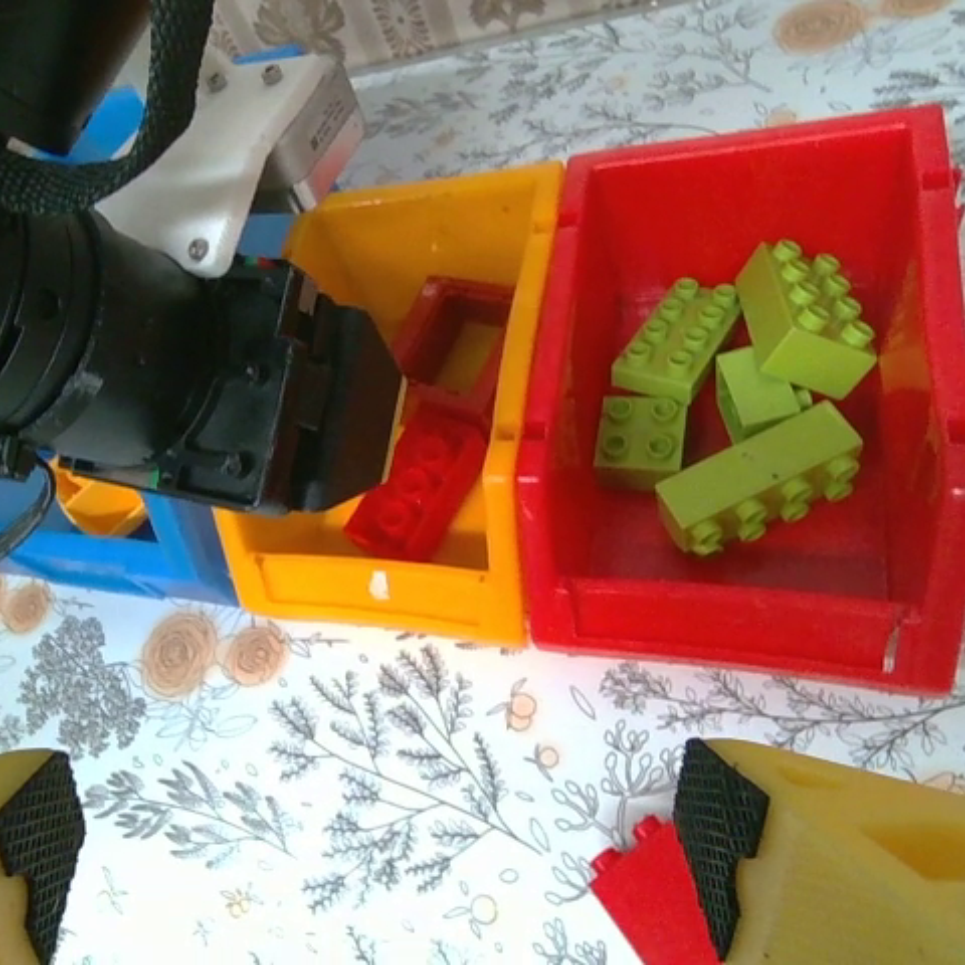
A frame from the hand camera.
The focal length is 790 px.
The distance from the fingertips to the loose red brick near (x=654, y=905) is 17 centimeters.
